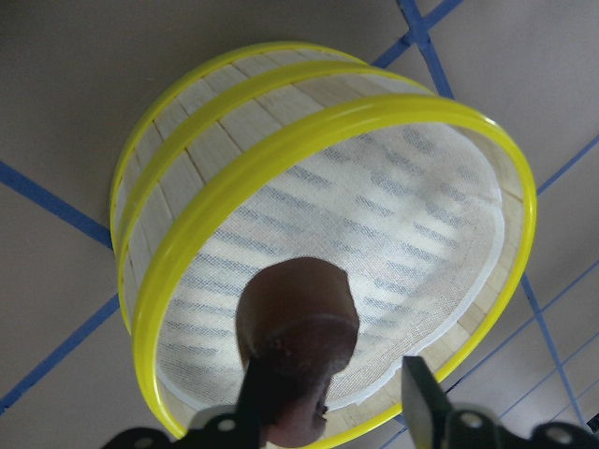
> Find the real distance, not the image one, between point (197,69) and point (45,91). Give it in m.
0.075m
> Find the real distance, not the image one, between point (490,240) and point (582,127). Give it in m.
0.238m
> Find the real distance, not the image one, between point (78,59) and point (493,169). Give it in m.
0.217m
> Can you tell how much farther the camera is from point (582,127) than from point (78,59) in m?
0.205m
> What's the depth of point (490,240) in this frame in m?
0.269m
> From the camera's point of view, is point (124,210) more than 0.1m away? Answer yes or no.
yes
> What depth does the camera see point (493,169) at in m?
0.226m
